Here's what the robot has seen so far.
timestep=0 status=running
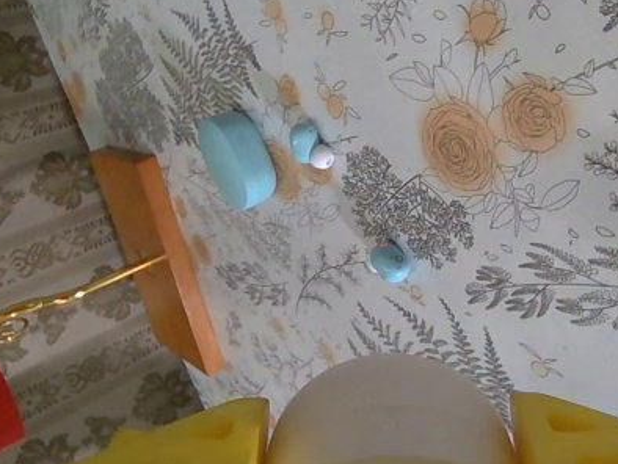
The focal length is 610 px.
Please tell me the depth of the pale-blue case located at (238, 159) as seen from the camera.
about 358 millimeters

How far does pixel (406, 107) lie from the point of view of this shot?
about 263 millimeters

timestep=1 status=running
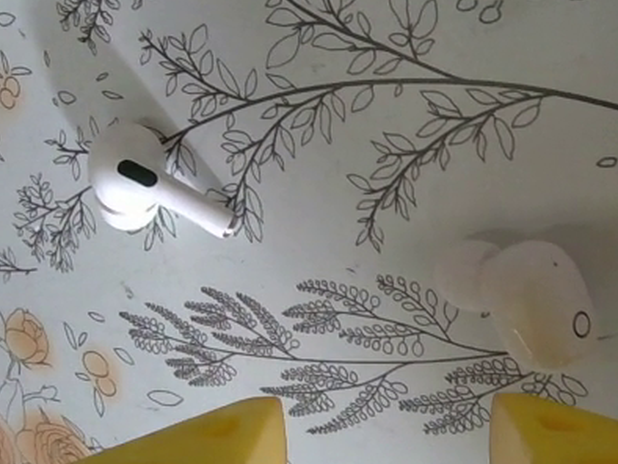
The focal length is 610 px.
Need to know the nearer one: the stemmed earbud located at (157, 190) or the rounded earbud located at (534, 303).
the rounded earbud

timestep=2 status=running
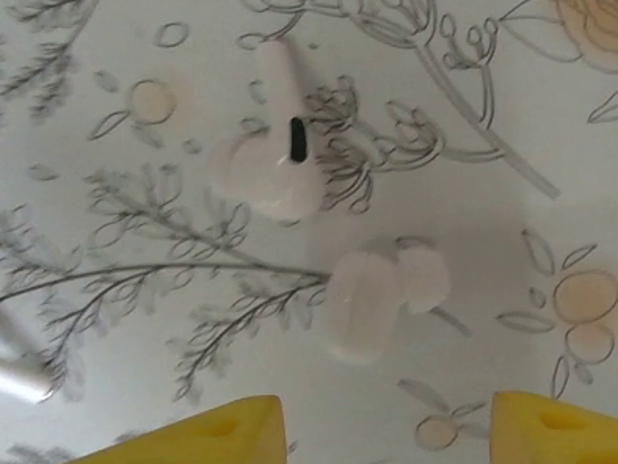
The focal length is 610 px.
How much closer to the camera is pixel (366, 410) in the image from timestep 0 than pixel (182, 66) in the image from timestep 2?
36 millimeters

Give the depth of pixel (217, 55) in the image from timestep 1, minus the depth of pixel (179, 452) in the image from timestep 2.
43 millimeters

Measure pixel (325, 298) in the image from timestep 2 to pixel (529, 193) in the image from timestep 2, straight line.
about 46 millimeters

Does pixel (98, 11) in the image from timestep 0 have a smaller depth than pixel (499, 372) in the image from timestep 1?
no

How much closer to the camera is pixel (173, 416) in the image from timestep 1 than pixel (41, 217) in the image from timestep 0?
559 millimeters

